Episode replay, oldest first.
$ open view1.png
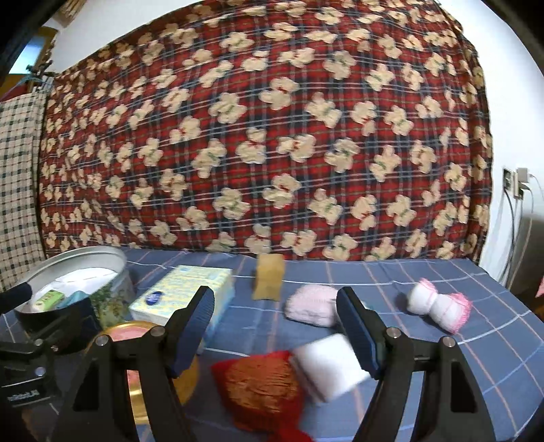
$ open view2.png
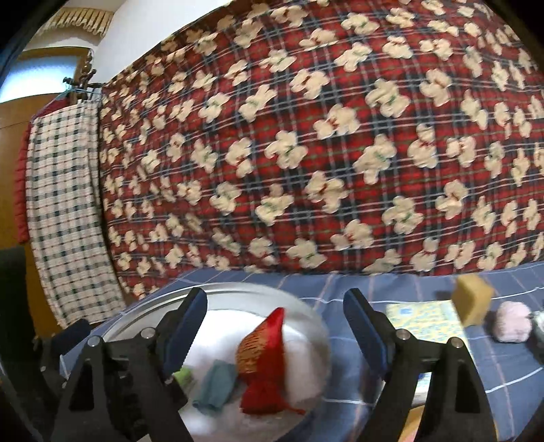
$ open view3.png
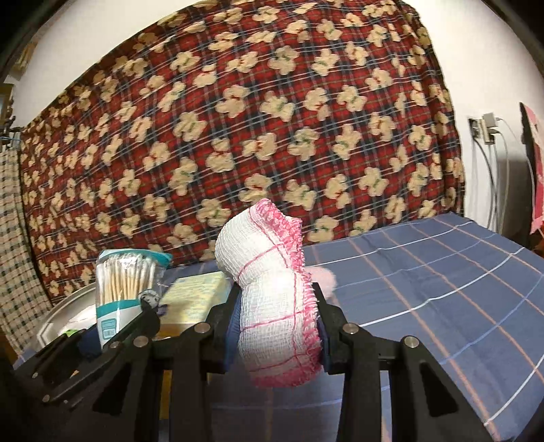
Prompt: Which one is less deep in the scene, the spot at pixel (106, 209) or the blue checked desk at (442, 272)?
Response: The blue checked desk at (442, 272)

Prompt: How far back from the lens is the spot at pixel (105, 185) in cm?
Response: 42.3 cm

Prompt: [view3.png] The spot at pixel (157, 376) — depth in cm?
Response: 6.1 cm

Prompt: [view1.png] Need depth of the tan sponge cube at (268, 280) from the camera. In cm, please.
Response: 30.3 cm

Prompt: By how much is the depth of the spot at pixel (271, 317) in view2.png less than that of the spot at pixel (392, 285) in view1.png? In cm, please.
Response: 13.7 cm

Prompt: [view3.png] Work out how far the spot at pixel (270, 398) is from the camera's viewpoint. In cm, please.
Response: 15.1 cm

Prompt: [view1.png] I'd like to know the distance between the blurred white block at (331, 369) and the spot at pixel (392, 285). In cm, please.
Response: 26.9 cm

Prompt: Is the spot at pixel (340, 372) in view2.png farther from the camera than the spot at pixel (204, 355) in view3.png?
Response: Yes

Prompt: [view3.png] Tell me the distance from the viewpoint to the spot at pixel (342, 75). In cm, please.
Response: 37.9 cm

